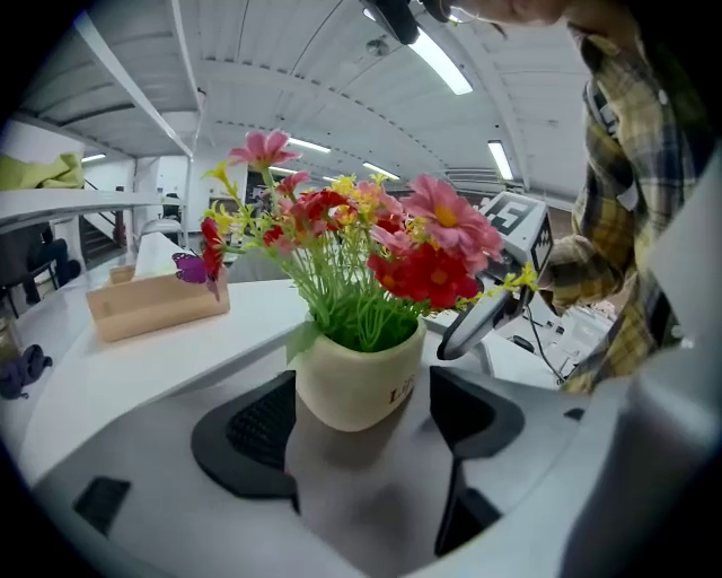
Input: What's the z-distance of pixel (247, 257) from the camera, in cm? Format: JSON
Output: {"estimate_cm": 79.2}
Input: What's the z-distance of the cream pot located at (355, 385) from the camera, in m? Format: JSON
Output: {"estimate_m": 0.104}
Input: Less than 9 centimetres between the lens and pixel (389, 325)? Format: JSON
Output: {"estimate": false}
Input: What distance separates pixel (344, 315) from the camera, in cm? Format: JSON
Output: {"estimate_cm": 11.8}
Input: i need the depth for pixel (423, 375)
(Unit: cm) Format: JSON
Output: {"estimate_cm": 19.0}
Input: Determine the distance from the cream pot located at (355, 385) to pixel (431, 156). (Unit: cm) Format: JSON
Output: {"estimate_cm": 445.8}
